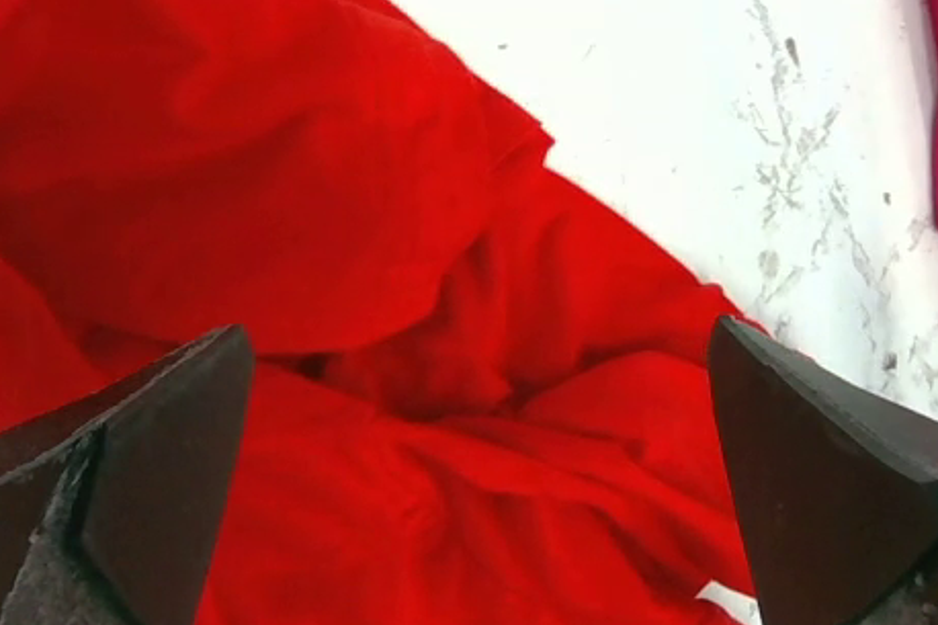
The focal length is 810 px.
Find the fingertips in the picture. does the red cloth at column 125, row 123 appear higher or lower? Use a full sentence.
The red cloth at column 125, row 123 is higher in the picture.
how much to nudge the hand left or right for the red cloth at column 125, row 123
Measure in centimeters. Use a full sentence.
The side offset from the fingertips to the red cloth at column 125, row 123 works out to 8.4 centimeters to the left.
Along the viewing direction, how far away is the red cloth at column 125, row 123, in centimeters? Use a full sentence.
From the lens, the red cloth at column 125, row 123 is about 19.2 centimeters away.
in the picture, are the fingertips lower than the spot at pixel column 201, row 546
No.
